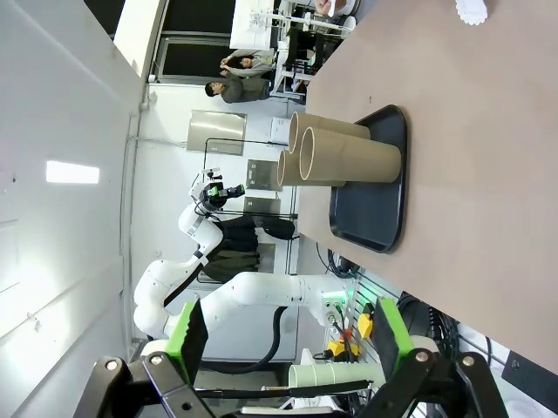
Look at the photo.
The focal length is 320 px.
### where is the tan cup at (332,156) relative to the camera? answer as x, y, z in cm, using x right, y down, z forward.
7.8, -9.8, 46.5

